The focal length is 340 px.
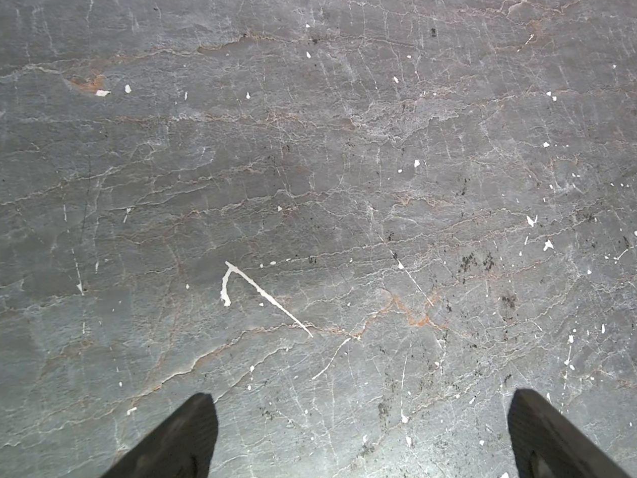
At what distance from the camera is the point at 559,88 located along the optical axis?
0.301 metres

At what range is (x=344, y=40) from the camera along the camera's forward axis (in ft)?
0.880

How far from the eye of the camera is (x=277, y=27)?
26.0 cm

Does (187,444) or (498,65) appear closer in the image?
(187,444)

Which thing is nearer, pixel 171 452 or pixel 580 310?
pixel 171 452

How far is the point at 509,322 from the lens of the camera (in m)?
0.247

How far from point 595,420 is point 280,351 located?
25.2 cm

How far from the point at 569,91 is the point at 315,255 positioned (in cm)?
30.2

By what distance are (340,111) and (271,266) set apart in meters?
0.121

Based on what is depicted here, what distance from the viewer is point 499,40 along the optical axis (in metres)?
0.298

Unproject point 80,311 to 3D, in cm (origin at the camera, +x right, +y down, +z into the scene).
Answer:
(-12.7, 3.6, 20.8)

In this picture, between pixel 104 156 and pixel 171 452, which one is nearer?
pixel 171 452

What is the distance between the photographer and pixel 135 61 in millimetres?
238

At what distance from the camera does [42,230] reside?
8.36 inches

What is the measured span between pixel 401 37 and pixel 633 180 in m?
0.267

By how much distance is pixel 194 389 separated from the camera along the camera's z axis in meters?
0.209

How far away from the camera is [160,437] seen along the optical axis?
8.9 centimetres

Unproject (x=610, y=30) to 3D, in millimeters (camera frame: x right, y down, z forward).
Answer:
(332, -222, 332)

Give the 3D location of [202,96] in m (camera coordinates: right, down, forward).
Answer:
(-0.077, -0.091, 0.241)

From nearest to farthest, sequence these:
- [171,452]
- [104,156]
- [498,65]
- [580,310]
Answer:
[171,452] < [104,156] < [580,310] < [498,65]

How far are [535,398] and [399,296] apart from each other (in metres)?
0.157

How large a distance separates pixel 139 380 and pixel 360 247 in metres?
0.148

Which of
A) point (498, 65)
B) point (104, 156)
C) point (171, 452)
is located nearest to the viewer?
point (171, 452)
